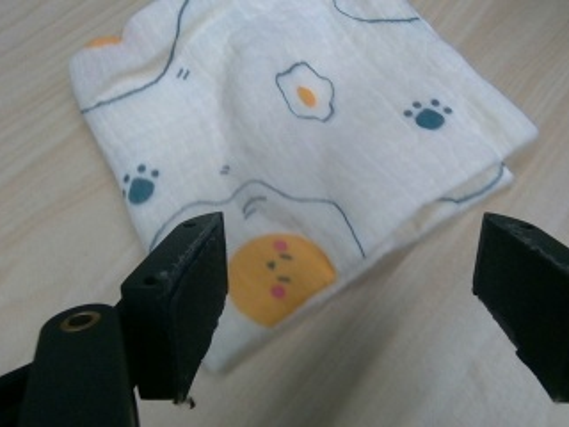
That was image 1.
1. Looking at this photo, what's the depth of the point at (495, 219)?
9 cm.
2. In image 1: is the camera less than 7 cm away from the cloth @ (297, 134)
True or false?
False.
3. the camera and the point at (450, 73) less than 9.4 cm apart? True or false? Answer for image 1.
False.
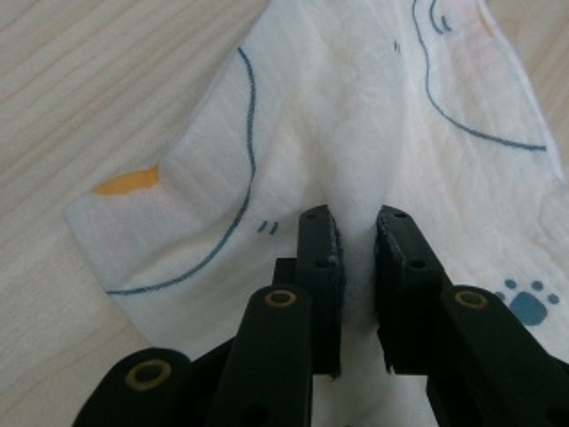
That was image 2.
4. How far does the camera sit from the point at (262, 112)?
11 cm.
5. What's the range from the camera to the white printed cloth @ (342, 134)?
10 cm.
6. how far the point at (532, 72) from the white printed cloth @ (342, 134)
9 cm.
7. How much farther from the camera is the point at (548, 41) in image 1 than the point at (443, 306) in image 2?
11 cm.
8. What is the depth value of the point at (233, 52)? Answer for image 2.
11 cm.
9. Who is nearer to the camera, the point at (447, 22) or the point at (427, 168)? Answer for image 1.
The point at (427, 168).
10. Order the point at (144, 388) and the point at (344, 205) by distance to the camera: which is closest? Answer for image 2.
The point at (144, 388).
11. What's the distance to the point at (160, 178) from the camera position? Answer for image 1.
15 cm.
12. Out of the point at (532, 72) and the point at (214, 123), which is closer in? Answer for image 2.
The point at (214, 123).
